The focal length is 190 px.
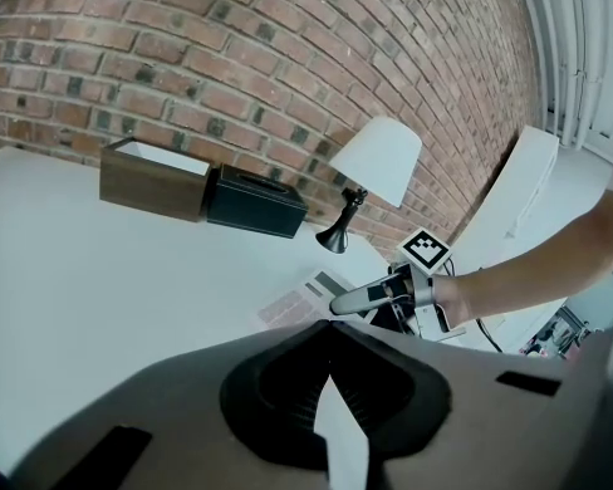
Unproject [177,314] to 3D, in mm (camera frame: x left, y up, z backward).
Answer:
(154, -85, -204)

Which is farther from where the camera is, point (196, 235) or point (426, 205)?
point (426, 205)

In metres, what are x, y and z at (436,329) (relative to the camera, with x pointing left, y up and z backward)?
(-0.159, -0.110, -0.196)

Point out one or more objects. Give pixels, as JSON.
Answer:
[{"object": "calculator", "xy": [293, 308]}]

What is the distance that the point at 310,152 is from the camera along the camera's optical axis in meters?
0.476

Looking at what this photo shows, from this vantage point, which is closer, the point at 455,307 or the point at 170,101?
the point at 455,307

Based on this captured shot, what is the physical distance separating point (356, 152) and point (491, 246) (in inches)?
48.46

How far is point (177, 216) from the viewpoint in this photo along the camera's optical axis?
328mm

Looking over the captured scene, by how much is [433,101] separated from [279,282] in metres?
0.759

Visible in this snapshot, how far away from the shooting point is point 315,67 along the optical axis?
1.100 ft

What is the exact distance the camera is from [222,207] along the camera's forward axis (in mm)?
359

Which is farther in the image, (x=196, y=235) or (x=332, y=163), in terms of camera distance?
(x=332, y=163)

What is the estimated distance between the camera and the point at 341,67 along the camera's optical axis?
0.346 m

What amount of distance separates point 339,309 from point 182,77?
20.52 inches

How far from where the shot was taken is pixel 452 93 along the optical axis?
45.7 centimetres

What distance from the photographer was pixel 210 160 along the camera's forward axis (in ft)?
1.322

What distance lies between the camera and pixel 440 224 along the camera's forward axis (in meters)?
0.984

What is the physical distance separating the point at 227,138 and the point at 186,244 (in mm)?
259
